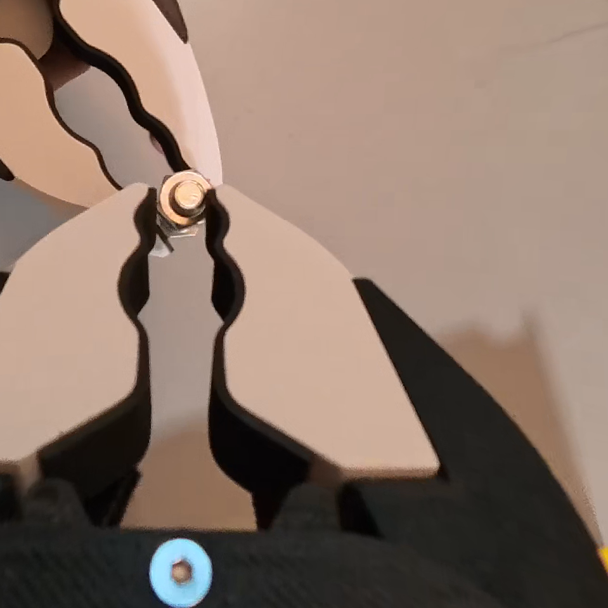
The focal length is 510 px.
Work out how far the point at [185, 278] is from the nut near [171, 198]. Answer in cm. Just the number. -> 14.2
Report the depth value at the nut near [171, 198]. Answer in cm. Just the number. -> 13.1
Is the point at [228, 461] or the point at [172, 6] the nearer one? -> point at [228, 461]
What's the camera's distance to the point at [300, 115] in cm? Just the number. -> 28.9
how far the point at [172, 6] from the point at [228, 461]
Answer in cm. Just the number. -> 13.6
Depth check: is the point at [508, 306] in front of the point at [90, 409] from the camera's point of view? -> no
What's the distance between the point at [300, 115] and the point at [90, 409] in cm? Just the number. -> 25.4
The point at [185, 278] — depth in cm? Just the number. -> 27.0
